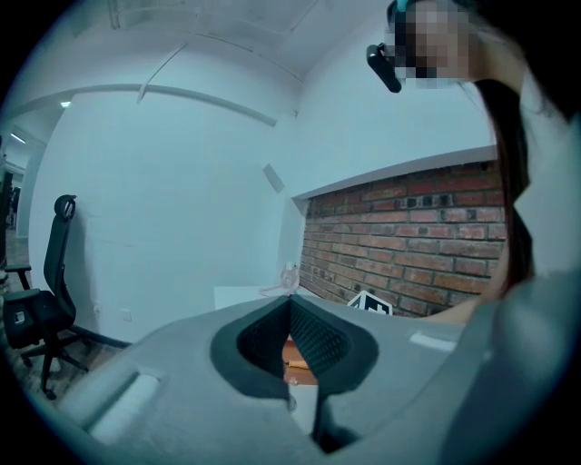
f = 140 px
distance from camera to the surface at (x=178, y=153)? ~72.4 centimetres
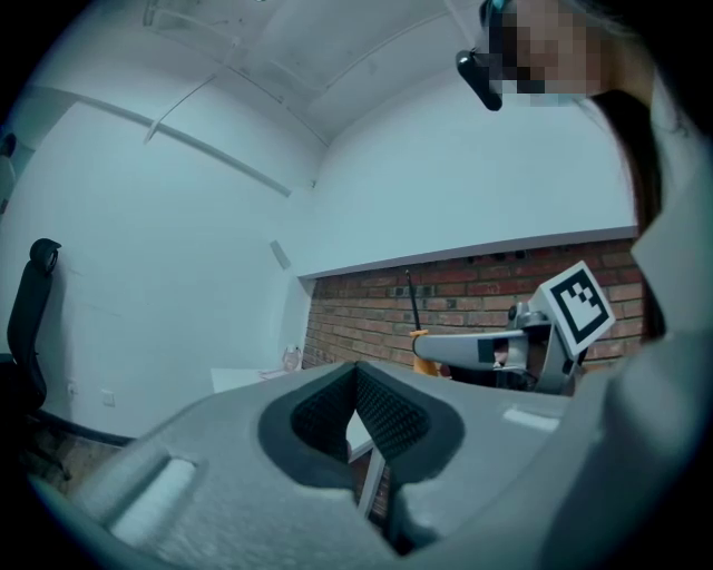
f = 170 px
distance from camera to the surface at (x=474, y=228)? ~49.3 centimetres
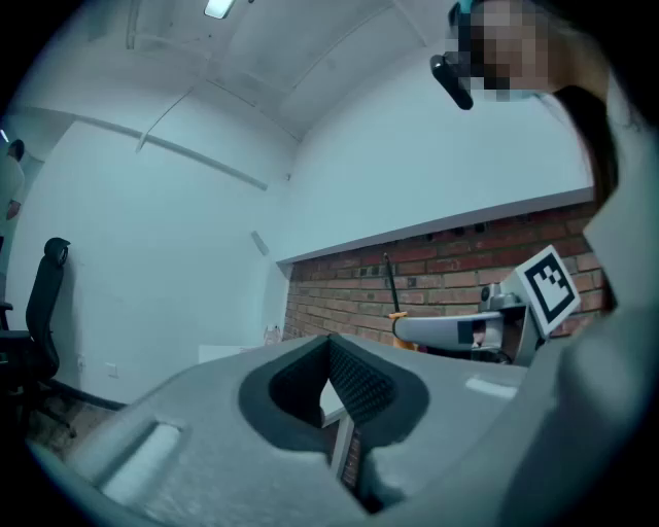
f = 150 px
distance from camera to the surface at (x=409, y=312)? ~55.4 centimetres
